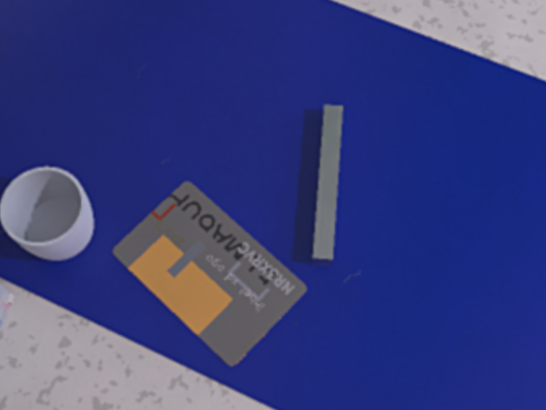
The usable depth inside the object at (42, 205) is 2.8 cm.
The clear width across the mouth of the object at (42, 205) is 3.7 cm.
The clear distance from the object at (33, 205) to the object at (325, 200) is 11.0 cm.
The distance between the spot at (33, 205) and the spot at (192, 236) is 8.3 cm.
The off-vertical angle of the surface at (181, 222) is 90°.
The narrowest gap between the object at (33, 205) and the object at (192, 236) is 1.3 cm.
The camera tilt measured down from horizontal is 68°.
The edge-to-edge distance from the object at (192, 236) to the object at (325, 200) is 1.0 cm.
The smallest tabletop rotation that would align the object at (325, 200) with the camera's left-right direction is 85°.
